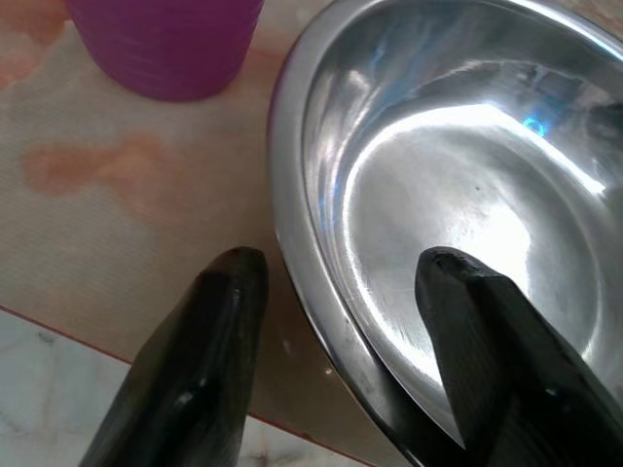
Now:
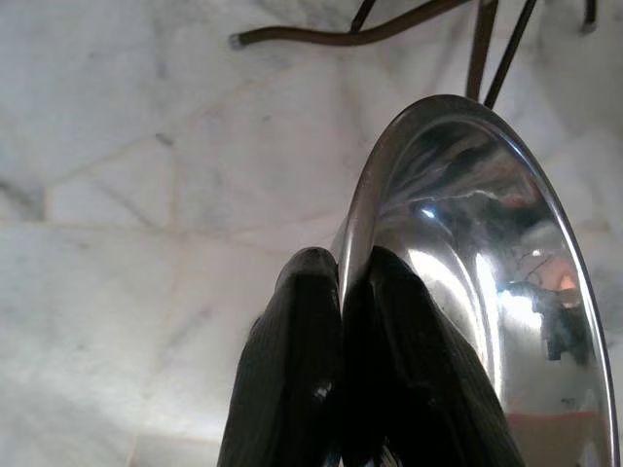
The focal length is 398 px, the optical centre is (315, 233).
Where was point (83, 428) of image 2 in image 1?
out of view
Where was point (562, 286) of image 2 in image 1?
out of view
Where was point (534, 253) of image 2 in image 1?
out of view
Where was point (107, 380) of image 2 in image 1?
out of view
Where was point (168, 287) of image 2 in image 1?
out of view
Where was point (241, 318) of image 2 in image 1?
out of view
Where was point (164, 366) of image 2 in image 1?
out of view
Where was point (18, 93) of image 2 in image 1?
out of view
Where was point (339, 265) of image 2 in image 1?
on the gripper
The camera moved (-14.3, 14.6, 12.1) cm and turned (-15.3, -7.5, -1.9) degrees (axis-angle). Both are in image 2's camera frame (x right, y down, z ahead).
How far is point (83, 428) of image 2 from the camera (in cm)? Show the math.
Same point in image 1: out of view, so can't triangulate
Depth ≈ 60.6 cm
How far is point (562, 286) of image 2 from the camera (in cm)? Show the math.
Same point in image 1: out of view, so can't triangulate
Depth ≈ 19.8 cm
